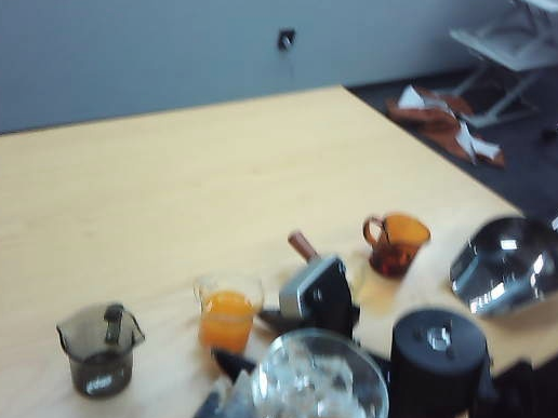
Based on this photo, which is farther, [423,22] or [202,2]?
[423,22]

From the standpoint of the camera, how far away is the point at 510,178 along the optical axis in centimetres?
249.3

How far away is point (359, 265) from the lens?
1.996 feet

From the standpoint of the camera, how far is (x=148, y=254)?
0.55 m

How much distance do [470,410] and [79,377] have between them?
300 mm

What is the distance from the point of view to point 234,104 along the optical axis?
873mm

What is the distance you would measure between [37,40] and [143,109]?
519 mm

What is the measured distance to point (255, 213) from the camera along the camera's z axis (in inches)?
25.56

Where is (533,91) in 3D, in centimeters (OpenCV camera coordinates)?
(177.9, -82.4, 349.6)

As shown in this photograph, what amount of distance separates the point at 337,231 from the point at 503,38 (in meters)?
2.90

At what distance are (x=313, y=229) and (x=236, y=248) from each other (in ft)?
0.38

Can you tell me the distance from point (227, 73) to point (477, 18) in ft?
5.97

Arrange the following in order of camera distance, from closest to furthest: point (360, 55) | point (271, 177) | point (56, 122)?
point (271, 177) → point (56, 122) → point (360, 55)

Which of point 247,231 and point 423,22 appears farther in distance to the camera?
point 423,22

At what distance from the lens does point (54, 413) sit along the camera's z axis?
39.7cm

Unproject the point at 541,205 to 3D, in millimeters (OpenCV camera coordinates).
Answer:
(1231, -15, 2339)

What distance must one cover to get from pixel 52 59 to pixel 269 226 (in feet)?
4.85

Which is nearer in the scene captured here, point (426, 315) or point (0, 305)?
point (426, 315)

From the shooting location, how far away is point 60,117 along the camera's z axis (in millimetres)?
1903

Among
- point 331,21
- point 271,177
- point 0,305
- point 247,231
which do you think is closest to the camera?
point 0,305

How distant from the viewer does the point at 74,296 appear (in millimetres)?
490

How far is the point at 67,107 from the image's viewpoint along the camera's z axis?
1900 millimetres

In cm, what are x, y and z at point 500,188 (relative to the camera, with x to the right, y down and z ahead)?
(106.4, -9.8, 239.5)
